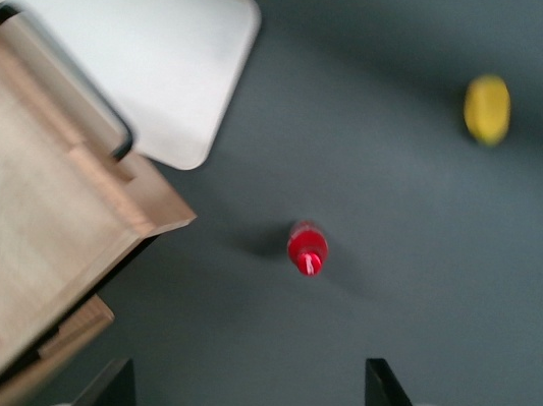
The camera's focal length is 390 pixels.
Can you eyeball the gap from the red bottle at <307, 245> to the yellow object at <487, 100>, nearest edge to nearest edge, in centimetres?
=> 25.4
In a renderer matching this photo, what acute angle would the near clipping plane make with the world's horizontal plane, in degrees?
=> 6
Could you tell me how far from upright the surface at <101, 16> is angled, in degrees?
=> 90
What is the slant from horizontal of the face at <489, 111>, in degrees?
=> 3
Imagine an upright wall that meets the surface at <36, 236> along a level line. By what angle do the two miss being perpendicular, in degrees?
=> 7
